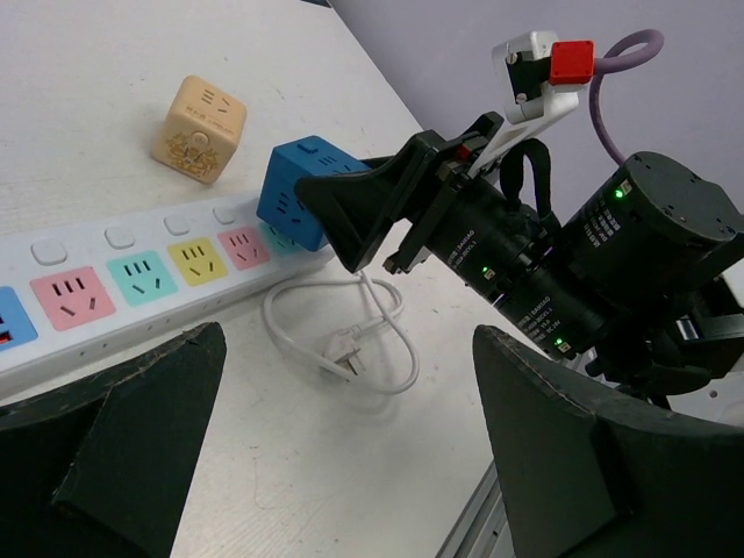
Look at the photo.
[request] Vector, fingertips to the power strip, camera axes x right, y down, z forward, centimetres.
[reply] (-15.6, -1.3, 11.6)
[request] How is the blue cube plug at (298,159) positioned relative to the gripper's fingertips? Answer with x, y, z in centimetres, where the camera axes are x right, y down, z forward.
[reply] (-4.1, -10.5, 17.5)
